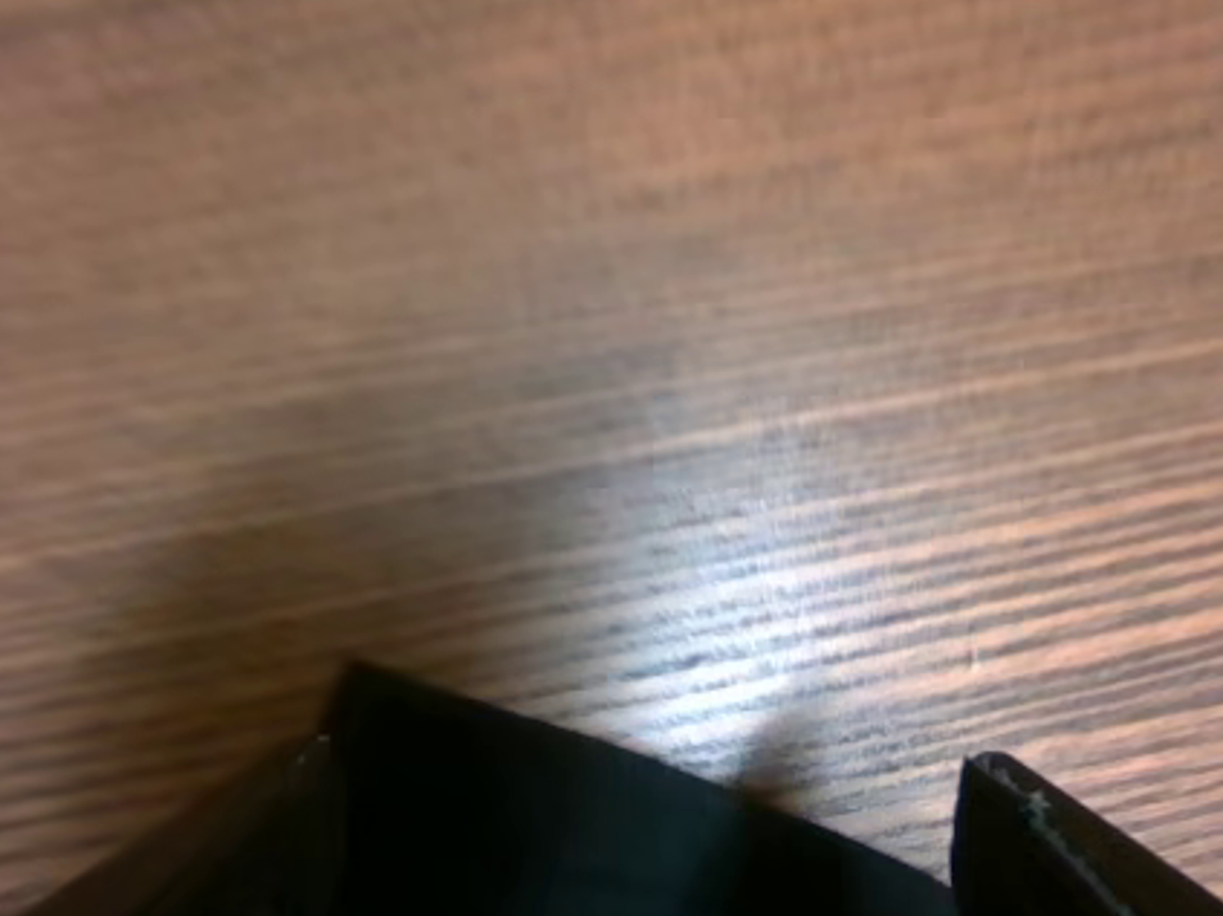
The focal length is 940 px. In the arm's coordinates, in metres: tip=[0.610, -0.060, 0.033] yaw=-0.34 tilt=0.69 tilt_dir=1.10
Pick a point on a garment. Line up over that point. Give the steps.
Garment: at (452, 842)
Where the gripper would land: (618, 757)
Gap right in the picture ≈ -0.022 m
Gap up in the picture ≈ -0.011 m
Picture right, in the arm's axes = (cos(yaw), sin(yaw)) = (cos(-0.34), sin(-0.34)) = (0.943, -0.333)
Picture up, in the arm's axes = (-sin(yaw), cos(yaw)) = (0.333, 0.943)
Move = gap right * picture right + gap up * picture up = -0.022 * (0.943, -0.333) + (-0.011) * (0.333, 0.943) = (-0.024, -0.003) m
Goal = tip + move = (0.610, -0.060) + (-0.024, -0.003) = (0.586, -0.063) m
Length of the move = sqrt((-0.024)^2 + (-0.003)^2) = 0.024 m
Lined up before moving (within 0.02 m)? 0.024 >= 0.02, so no
